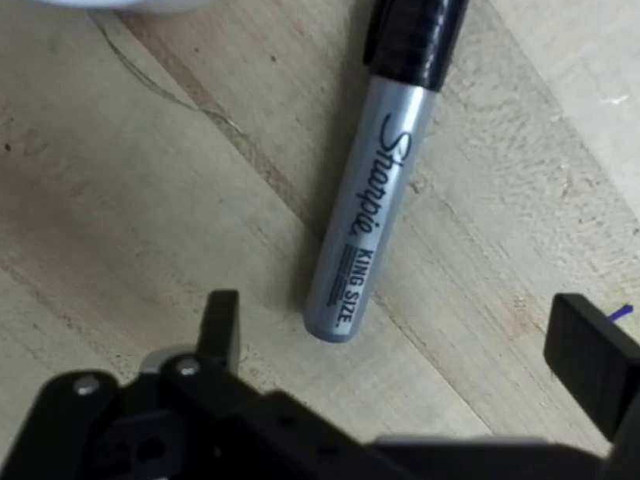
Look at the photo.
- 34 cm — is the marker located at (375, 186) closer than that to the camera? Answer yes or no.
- yes
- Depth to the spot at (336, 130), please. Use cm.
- 20.0 cm
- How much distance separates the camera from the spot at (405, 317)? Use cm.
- 22.5 cm
